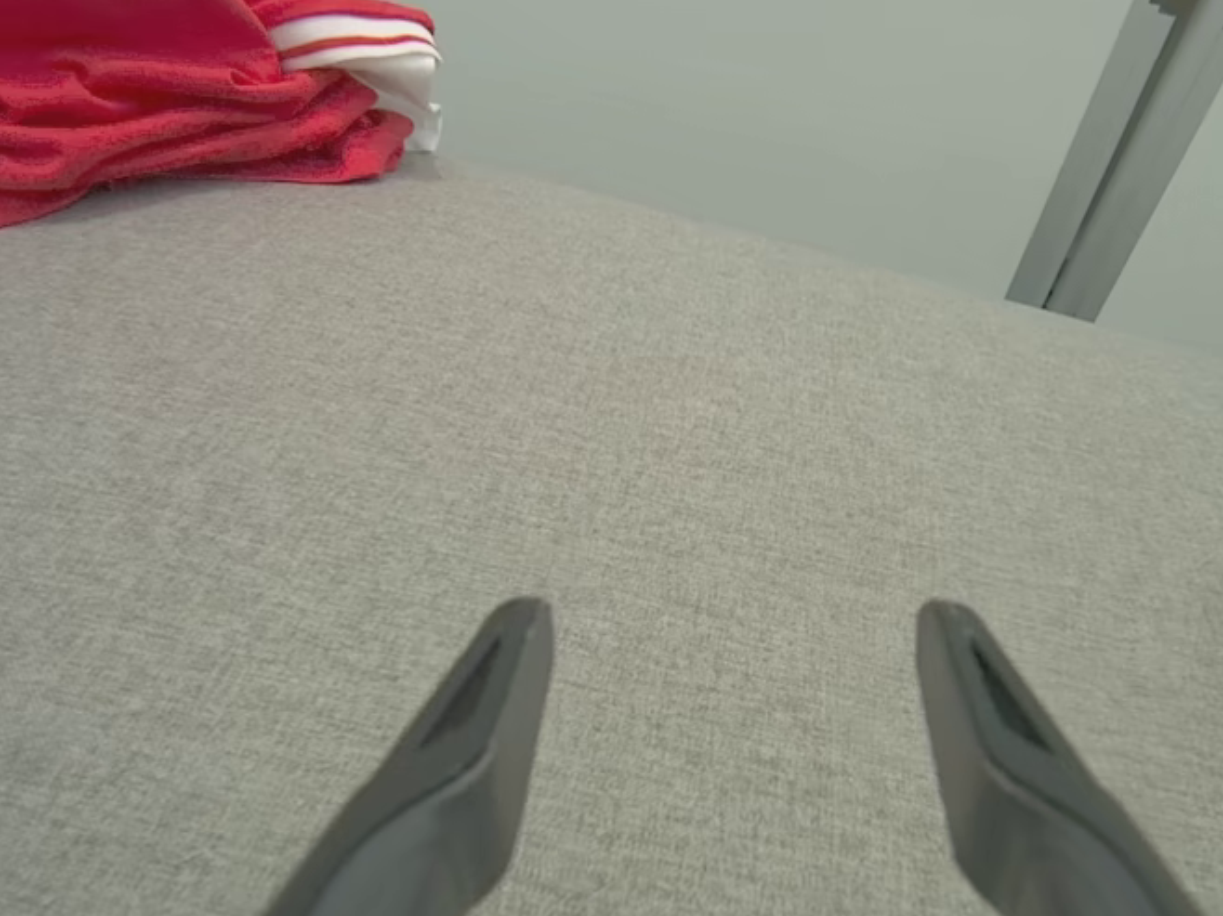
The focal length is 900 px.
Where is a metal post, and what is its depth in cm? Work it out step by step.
Location: (1134, 129)
Endpoints: (1093, 92), (1192, 140)
Span in pixels = sqrt((1192 - 1093)^2 + (140 - 92)^2) = 110 px
Real span ≈ 7.7 cm
Depth = focal length * real span / span in pixels = 900 * 7.7 / 110 = 63.0 cm
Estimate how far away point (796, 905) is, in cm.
16.3
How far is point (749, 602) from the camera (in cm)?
21.2
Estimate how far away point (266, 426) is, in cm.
22.5
